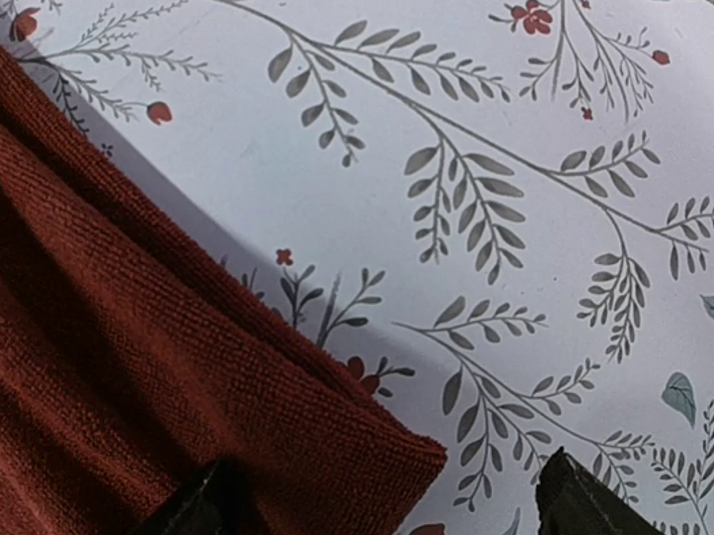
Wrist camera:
[request] Compute the depth of the spot at (495, 207) in camera coordinates. Reply in plain English.
[reply] It's 111 mm away.
[request] At what distance from the camera does the spot at (560, 270) appear? Reply in plain English.
[reply] It's about 113 mm away.
[request] depth check: the spot at (317, 493) vs the spot at (552, 283), which is farther
Reply in plain English.
[reply] It would be the spot at (552, 283).
[request] What depth does the camera see the spot at (583, 427) at? Reply in plain English.
[reply] The spot at (583, 427) sits about 113 mm away.
[request] how far away is the spot at (583, 427) from the spot at (50, 232)
Reply in plain English.
[reply] 142 mm or so.
[request] depth from camera for the spot at (669, 374)
Reply in plain English.
[reply] 117 mm from the camera.
